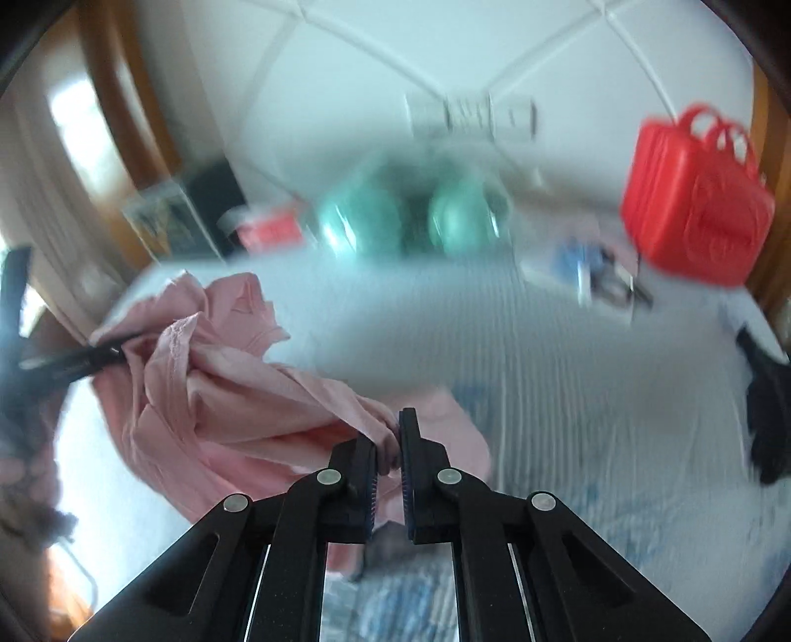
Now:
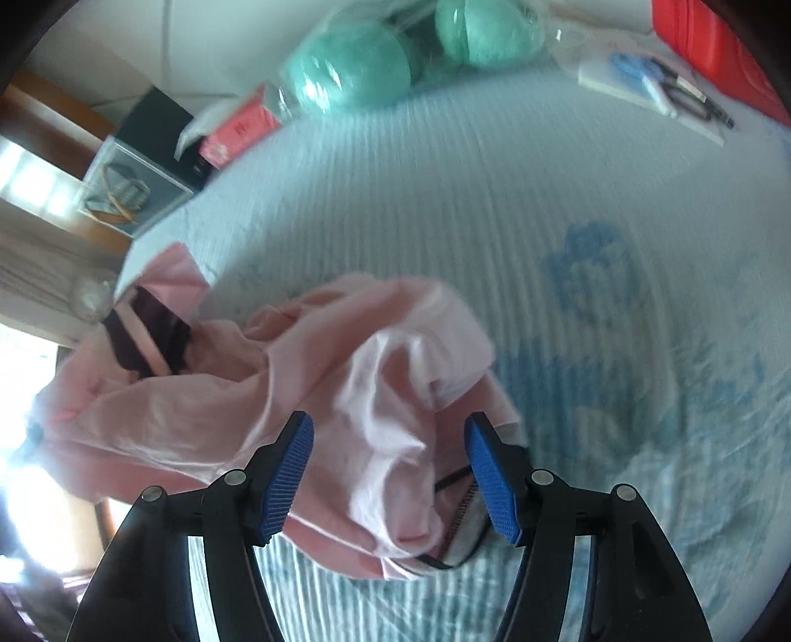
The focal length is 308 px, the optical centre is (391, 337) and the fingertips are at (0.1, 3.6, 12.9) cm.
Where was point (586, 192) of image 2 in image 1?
[478, 362]
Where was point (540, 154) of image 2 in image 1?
[459, 328]
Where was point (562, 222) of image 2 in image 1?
[453, 379]
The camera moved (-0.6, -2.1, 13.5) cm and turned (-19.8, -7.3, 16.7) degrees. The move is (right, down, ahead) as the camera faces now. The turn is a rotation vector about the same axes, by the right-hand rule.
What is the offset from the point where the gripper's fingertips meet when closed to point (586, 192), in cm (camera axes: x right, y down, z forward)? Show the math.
Same point in image 1: (478, 362)
Lens distortion: too large to triangulate
Depth ≈ 13.9 cm
Right of the camera ≈ 11.4 cm
Down from the camera ≈ -8.5 cm
Offset = (right, down, depth) − fingertips = (11.4, -8.5, 13.9) − (0.1, 3.6, 12.9) = (11.3, -12.1, 1.0) cm
Between the fingers? no
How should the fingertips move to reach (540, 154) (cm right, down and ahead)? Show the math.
Same point in image 1: (459, 328)
Lens distortion: too large to triangulate
Depth ≈ 15.5 cm
Right of the camera ≈ 9.6 cm
Down from the camera ≈ -11.7 cm
Offset = (right, down, depth) − fingertips = (9.6, -11.7, 15.5) − (0.1, 3.6, 12.9) = (9.5, -15.3, 2.6) cm
Between the fingers? no
